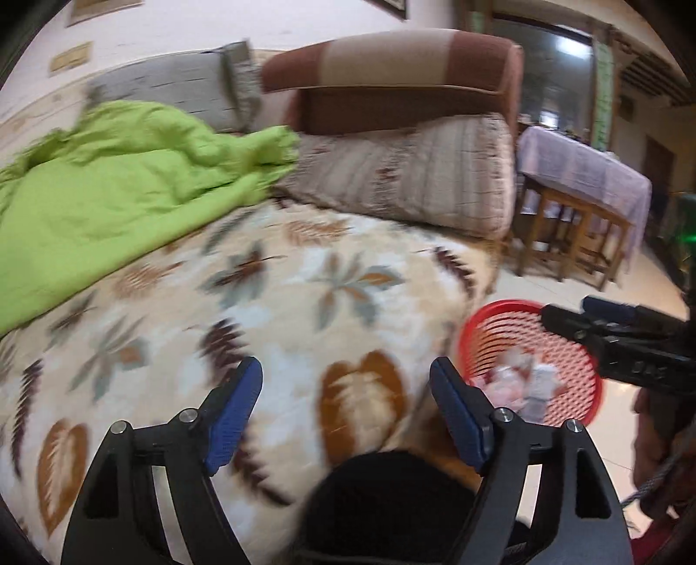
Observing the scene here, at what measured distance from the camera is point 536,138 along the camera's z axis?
1.13 meters

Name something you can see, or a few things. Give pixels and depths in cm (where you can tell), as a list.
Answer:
- cloth-covered wooden table (583, 183)
- green blanket (108, 183)
- brown headboard cushion (392, 69): 53.8 cm
- striped pillow (413, 173): 53.5 cm
- leaf-patterned bedspread (278, 314): 33.0 cm

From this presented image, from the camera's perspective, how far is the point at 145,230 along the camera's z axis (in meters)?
0.46

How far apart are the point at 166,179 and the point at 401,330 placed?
2.228 feet

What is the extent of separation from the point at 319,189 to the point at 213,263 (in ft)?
1.08

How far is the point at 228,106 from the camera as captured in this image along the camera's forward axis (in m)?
0.73

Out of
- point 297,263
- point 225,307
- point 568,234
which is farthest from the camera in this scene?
point 568,234

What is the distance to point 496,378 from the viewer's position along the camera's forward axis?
239 mm

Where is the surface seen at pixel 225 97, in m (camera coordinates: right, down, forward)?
(-0.433, -0.686, 0.697)

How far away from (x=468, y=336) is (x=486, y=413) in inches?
9.21

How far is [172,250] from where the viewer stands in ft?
1.55

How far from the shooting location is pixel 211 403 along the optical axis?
0.08 m

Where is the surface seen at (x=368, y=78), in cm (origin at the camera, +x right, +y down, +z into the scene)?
(6.3, -61.1, 59.5)

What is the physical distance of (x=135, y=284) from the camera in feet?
1.25

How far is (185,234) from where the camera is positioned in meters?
0.53

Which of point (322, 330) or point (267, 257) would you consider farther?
point (267, 257)

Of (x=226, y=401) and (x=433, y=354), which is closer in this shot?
(x=226, y=401)

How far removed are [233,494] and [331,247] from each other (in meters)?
0.40
